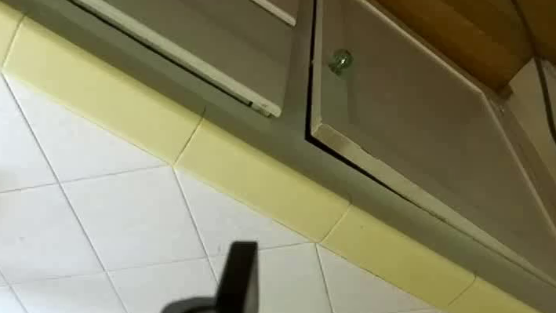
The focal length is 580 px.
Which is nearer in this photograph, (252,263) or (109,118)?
(252,263)

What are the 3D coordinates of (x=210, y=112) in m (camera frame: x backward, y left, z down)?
(-0.447, 0.051, -0.033)

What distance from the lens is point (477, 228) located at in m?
0.545

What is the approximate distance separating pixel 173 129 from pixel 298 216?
12.1 cm

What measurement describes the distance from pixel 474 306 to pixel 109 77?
36.1 centimetres

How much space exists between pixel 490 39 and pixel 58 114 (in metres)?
1.002

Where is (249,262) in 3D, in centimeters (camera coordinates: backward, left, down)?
(-14.1, 0.7, 2.6)

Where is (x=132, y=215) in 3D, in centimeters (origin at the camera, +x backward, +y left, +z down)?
(-54.2, 13.5, 5.6)

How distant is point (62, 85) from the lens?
0.424 m

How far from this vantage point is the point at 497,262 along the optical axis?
0.536m

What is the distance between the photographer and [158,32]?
18.59 inches

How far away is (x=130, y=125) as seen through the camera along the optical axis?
437mm

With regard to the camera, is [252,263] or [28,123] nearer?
[252,263]

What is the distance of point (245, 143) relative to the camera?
17.47 inches

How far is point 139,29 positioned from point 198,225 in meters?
0.184

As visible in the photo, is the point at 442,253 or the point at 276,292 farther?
the point at 276,292

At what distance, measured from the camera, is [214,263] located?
1.857 ft

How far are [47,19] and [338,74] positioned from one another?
315mm

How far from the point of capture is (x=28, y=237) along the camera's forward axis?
0.565 m

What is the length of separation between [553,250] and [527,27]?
69.9cm

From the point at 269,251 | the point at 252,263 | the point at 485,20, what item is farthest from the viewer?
the point at 485,20

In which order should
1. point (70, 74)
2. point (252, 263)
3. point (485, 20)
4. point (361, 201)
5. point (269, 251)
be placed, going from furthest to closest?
point (485, 20), point (269, 251), point (361, 201), point (70, 74), point (252, 263)

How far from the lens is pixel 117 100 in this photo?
0.427 meters
